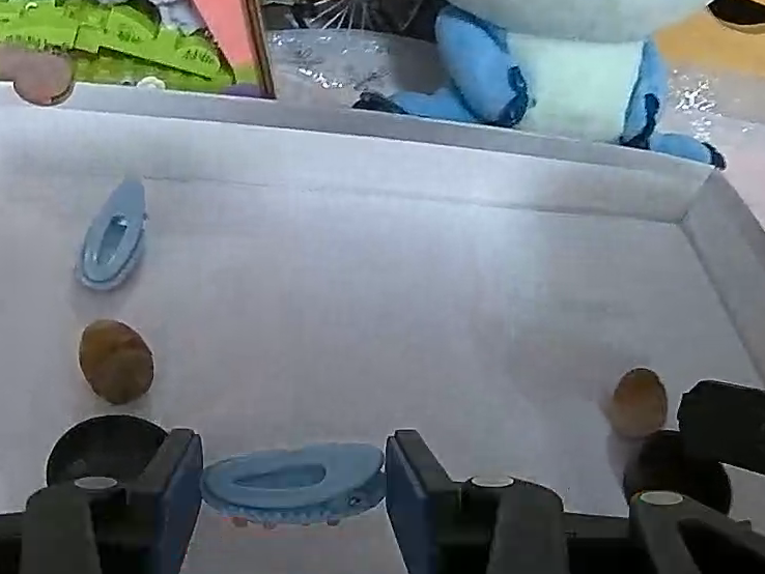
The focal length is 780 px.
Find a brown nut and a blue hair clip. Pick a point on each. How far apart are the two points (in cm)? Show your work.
Brown nut: at (115, 357), depth ~ 18.6 cm
Blue hair clip: at (291, 489), depth ~ 14.1 cm
Gap in the image plane ~ 4.8 cm
Depth gap = 18.6 - 14.1 = 4.5 cm
Straight-line distance = sqrt(gap in the image plane**2 + depth gap**2) = sqrt(4.8**2 + 4.5**2) = 6.6 cm
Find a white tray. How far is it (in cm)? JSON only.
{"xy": [761, 273], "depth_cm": 25.5}
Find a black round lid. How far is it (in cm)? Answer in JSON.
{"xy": [102, 450], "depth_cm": 17.4}
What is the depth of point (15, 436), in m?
0.176
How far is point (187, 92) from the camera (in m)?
0.244
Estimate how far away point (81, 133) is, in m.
0.241
